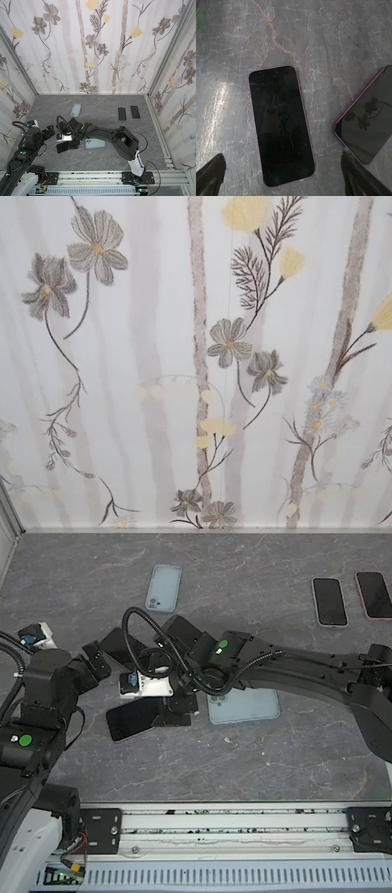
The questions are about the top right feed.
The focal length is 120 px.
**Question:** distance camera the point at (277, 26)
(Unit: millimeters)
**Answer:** about 193 millimeters

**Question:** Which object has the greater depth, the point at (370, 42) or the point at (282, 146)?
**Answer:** the point at (370, 42)

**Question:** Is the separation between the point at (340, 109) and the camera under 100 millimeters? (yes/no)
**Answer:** no

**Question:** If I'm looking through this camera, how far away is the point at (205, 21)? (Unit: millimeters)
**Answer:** about 169 millimeters

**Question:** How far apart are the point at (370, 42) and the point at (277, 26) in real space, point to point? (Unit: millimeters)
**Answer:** about 166 millimeters

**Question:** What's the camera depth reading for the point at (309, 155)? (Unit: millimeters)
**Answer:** about 177 millimeters

